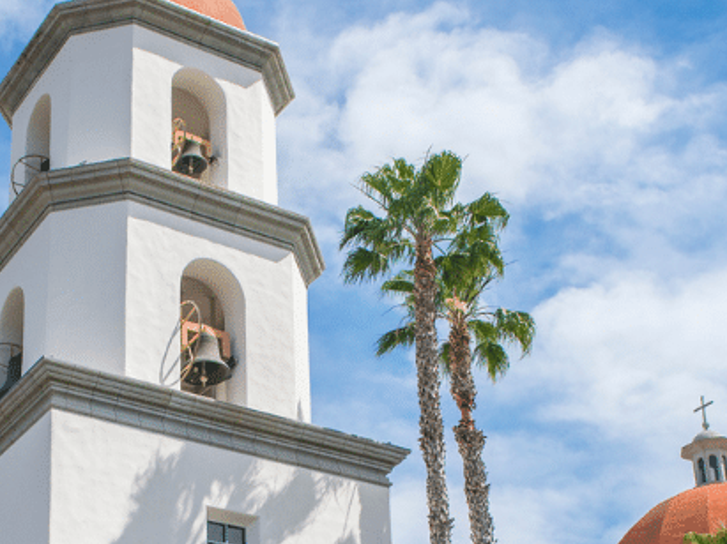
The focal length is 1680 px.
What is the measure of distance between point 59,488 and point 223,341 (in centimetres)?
300

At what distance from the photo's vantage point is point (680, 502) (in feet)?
118

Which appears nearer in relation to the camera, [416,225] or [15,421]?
[15,421]

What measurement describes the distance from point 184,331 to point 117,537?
2669 millimetres

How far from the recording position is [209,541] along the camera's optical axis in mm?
16156

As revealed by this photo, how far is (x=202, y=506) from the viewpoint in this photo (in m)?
16.1

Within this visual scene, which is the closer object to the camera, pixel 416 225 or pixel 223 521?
pixel 223 521

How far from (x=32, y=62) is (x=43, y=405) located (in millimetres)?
5331

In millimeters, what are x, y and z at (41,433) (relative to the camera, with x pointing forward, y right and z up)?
(15607, -3012, -1518)

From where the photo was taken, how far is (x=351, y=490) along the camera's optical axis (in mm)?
17331

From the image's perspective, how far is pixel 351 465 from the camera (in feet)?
57.1

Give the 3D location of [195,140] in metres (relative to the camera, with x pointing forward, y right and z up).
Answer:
(18.53, -1.86, 1.46)

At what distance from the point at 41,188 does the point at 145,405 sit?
2769 mm

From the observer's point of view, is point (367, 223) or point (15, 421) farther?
point (367, 223)

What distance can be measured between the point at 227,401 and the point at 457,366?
4.84 metres

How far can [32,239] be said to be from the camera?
17.7 meters

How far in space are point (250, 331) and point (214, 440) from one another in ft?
4.94

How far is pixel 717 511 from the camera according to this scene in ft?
115

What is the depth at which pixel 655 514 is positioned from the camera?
119 ft

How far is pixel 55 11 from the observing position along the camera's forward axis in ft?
61.5

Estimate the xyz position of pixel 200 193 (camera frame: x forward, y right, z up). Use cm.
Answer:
(1763, -171, 83)
